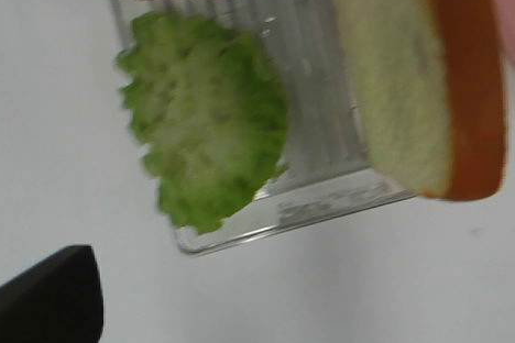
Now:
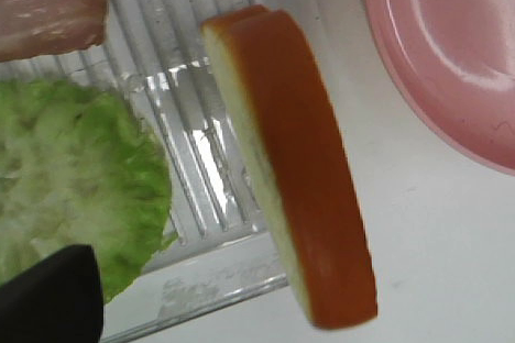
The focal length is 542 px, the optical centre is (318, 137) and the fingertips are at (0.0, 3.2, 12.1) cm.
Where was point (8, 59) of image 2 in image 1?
out of view
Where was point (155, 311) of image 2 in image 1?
[275, 220]
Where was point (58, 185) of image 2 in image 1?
[201, 109]
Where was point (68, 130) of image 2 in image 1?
[213, 63]
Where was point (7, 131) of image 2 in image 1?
[169, 55]
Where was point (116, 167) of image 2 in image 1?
[246, 100]
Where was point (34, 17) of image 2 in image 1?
out of view
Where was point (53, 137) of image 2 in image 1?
[200, 68]
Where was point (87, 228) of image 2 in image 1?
[218, 150]
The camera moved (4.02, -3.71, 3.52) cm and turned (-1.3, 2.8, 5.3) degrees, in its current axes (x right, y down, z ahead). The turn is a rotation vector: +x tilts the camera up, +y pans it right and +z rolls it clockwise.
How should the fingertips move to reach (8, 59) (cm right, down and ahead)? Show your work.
Same point in image 1: out of view, so can't triangulate
Depth ~ 24.0 cm
Right of the camera = (x - centre x) * depth / focal length = (8 - 318) * 24.0 / 542 = -13.7 cm
Down from the camera = (y - centre y) * depth / focal length = (59 - 137) * 24.0 / 542 = -3.5 cm
From the fingertips = (right, down, depth) - fingertips = (-13.7, -3.5, 24.0) - (0.0, 3.2, 12.1) = (-13.7, -6.7, 11.9) cm
Between the fingers? no
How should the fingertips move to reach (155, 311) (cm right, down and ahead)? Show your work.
Same point in image 1: (275, 220)
Lens distortion: small
Corrected for the turn = (275, 220) rotated by (1.3, -2.8, -5.3) degrees = (256, 213)
Shift in x = 256 - 155 = 101 px
Pixels from centre = 256 - 318 = -62 px
Depth = (focal length * move right - pixels from centre * move ahead) / shift = (542 * 4.02 - (-62) * 3.52) / 101 = (2178.84 - (-218.24)) / 101 = 2397.08 / 101 = 23.7 cm
Right of the camera = (x - centre x) * depth / focal length = (155 - 318) * 23.7 / 542 = -7.1 cm
Down from the camera = (y - centre y) * depth / focal length = (311 - 137) * 23.7 / 542 = 7.6 cm
From the fingertips = (right, down, depth) - fingertips = (-7.1, 7.6, 23.7) - (0.0, 3.2, 12.1) = (-7.1, 4.4, 11.6) cm
Between the fingers? no
